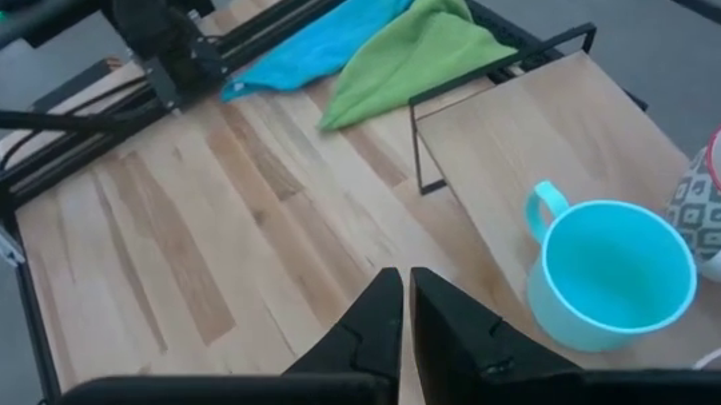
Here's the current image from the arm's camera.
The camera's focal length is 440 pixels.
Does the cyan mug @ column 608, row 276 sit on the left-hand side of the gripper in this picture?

no

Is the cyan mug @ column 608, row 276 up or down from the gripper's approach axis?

Move the gripper down.

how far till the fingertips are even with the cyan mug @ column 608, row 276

18.5 cm ahead.

